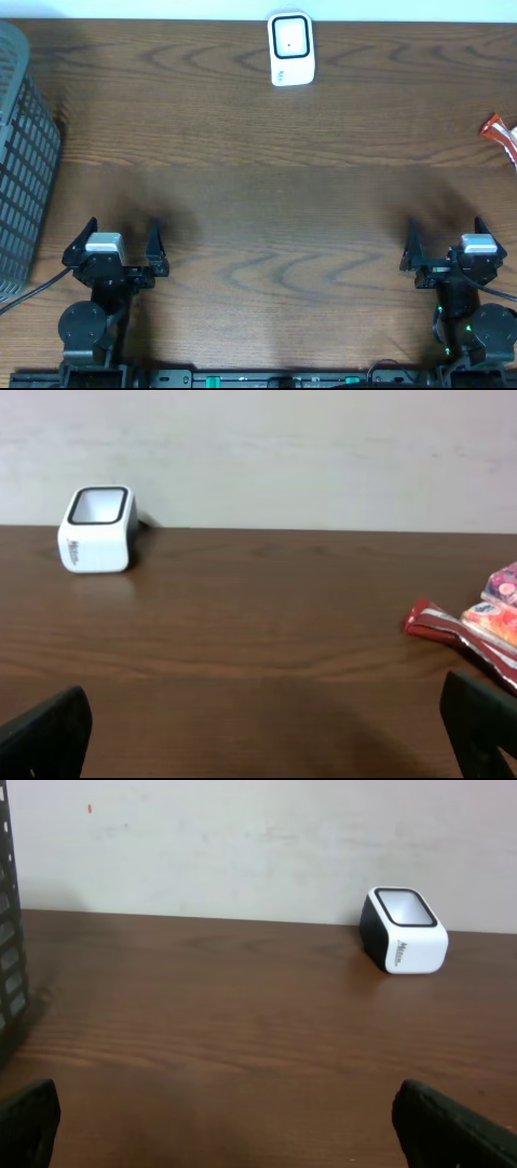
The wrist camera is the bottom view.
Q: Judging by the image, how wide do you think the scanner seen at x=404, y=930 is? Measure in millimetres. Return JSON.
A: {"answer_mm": 116}
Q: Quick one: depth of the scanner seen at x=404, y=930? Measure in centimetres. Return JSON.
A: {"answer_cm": 45.8}
